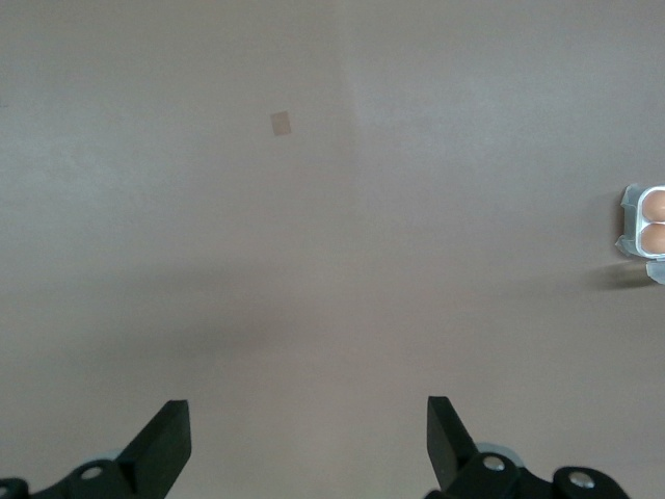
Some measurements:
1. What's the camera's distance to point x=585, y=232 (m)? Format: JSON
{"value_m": 0.581}
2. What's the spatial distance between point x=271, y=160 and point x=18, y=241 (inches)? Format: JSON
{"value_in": 15.0}
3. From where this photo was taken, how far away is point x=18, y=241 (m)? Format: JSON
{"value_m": 0.567}
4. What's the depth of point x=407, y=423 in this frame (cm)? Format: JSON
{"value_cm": 62.3}
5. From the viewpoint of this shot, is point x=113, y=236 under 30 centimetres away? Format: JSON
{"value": false}
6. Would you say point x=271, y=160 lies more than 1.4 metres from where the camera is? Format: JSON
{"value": false}
